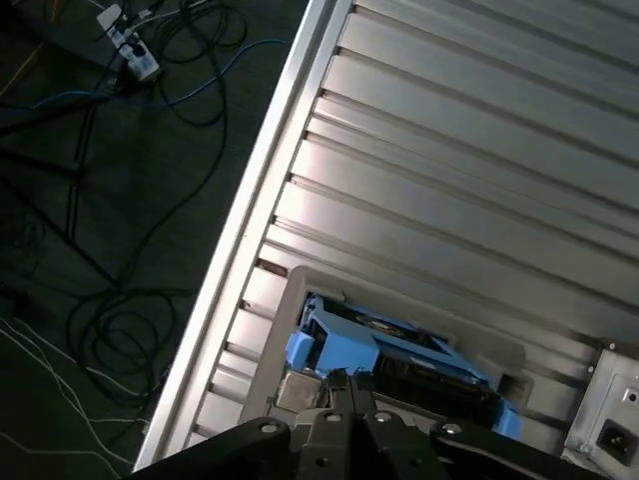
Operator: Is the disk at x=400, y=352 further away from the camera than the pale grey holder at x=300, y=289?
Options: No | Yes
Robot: No
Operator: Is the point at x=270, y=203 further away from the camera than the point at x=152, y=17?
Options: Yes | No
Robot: No
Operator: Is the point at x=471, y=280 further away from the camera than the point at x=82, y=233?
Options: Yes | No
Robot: No
